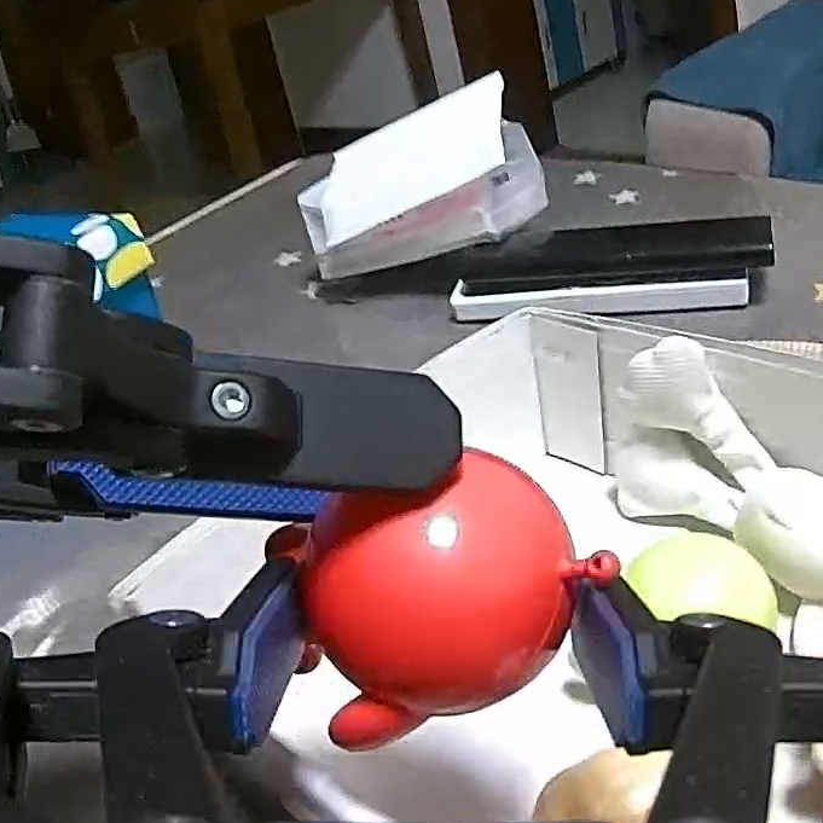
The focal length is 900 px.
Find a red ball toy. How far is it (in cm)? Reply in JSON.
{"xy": [439, 602], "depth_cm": 12.6}
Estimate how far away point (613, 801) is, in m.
0.184
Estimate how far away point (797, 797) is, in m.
0.206
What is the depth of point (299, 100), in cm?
299.0
